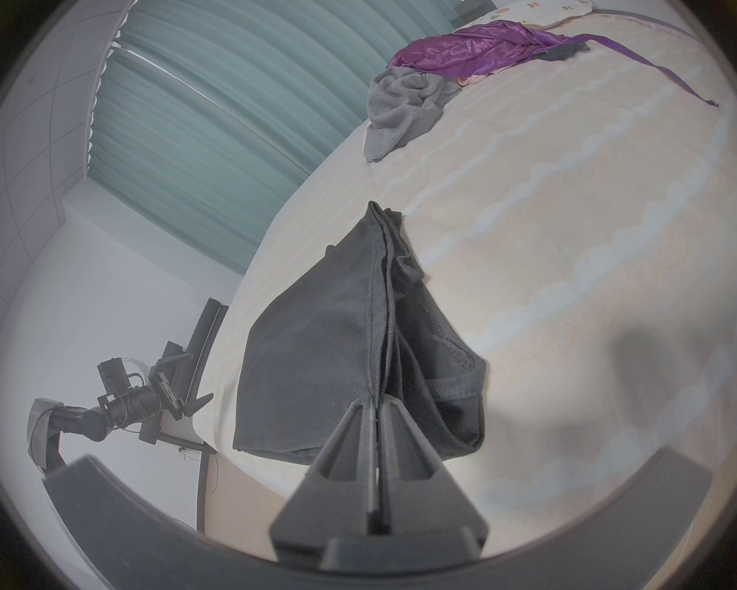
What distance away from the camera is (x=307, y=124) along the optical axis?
1.20m

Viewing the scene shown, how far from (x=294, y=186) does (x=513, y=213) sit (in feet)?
6.11

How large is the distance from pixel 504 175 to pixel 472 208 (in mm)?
40

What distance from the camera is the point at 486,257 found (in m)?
0.12

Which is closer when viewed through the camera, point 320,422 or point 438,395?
point 438,395

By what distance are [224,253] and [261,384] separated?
2571mm

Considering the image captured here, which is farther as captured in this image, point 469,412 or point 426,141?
point 426,141

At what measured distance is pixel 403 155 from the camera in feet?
0.93

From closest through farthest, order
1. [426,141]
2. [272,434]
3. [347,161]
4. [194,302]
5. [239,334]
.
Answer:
[272,434] < [426,141] < [239,334] < [347,161] < [194,302]

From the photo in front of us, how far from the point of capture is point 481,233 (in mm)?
129

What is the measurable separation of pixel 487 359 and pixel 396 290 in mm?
69

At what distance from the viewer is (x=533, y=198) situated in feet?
0.35

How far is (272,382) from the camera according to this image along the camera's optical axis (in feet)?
0.62

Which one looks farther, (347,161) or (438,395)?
(347,161)

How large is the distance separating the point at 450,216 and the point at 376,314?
10.5cm

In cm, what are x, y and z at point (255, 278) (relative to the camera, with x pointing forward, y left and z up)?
(68.7, 40.0, 5.9)

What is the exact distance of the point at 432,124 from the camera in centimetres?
26.9

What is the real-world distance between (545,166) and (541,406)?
15.6cm

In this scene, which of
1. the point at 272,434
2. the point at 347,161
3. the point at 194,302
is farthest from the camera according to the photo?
the point at 194,302

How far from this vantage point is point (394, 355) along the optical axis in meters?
0.10

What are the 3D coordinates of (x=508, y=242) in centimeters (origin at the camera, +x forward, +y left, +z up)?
(11.1, -8.6, 3.2)

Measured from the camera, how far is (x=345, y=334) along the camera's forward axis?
5.83 inches

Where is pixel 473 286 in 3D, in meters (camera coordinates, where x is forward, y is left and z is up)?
(0.118, -0.064, 0.005)
